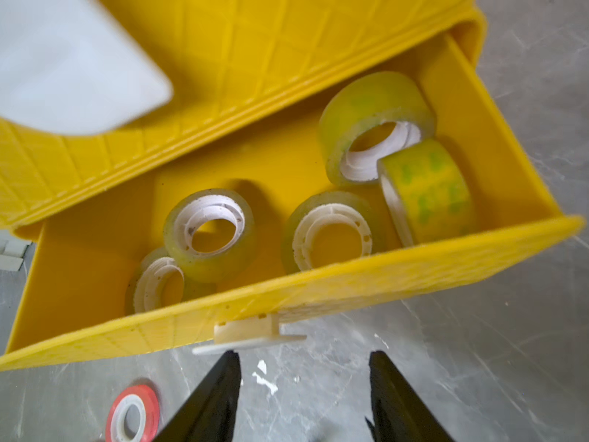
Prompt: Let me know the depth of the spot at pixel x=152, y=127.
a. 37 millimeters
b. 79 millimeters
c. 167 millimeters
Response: b. 79 millimeters

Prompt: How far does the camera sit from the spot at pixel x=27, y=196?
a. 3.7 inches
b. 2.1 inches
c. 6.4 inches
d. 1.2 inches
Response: a. 3.7 inches

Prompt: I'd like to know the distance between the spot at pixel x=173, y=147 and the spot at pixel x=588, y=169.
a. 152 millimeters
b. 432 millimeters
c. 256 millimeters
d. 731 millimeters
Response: c. 256 millimeters

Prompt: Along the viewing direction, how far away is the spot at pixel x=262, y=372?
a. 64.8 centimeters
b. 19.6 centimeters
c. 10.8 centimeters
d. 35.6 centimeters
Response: b. 19.6 centimeters

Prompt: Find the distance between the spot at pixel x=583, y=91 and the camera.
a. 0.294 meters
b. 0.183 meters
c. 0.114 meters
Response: b. 0.183 meters

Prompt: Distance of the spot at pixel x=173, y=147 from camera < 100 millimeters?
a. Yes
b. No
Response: a. Yes

